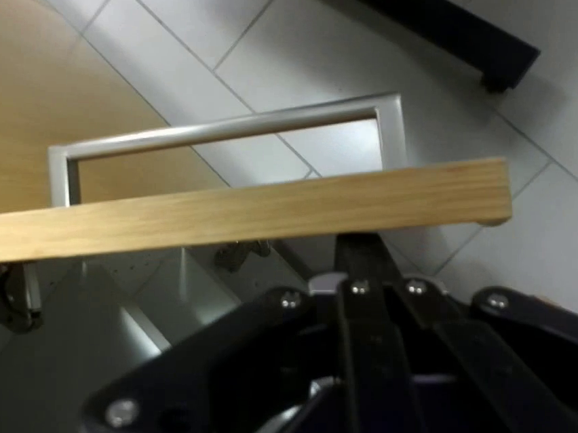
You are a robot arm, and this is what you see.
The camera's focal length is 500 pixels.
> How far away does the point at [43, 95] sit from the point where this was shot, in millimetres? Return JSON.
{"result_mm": 561}
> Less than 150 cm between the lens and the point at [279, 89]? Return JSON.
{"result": true}
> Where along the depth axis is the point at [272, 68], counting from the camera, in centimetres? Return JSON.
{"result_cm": 93.0}
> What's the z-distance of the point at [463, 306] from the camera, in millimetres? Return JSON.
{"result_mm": 130}
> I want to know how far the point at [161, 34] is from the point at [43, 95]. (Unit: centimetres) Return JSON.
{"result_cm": 47.9}
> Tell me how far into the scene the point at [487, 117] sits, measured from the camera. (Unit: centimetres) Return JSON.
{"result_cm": 84.9}
